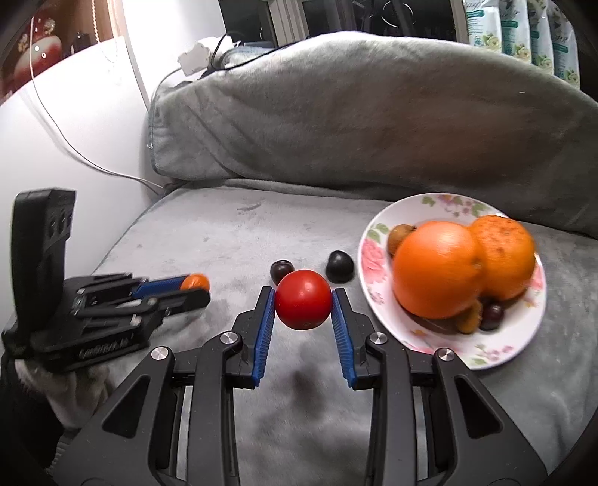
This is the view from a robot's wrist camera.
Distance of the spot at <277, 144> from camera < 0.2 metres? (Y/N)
N

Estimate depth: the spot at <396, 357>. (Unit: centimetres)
6.6

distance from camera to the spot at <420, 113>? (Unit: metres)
0.178

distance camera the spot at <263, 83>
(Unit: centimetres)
22.2

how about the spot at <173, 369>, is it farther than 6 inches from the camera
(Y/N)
N

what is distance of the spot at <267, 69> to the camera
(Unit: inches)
8.3

